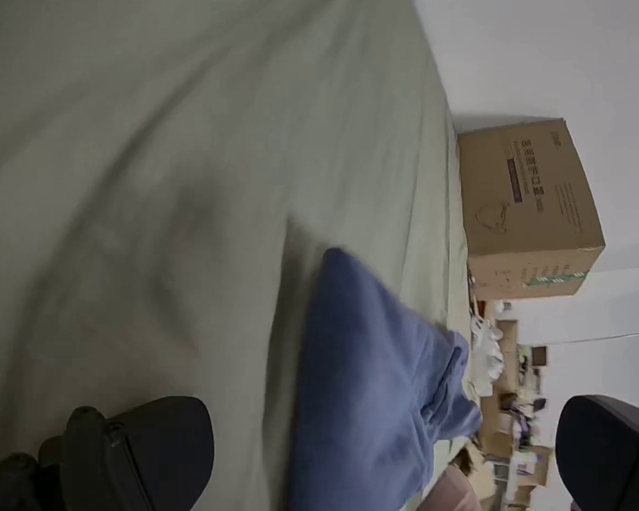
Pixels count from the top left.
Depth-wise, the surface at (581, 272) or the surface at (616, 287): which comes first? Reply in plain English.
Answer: In the comparison between the surface at (581, 272) and the surface at (616, 287), the closer to the camera is the surface at (581, 272).
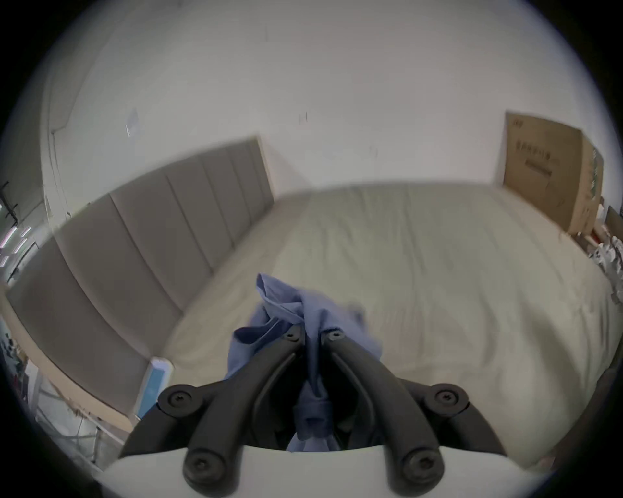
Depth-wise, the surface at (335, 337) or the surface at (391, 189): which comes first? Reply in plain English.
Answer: In the comparison between the surface at (335, 337) and the surface at (391, 189), the closer to the camera is the surface at (335, 337).
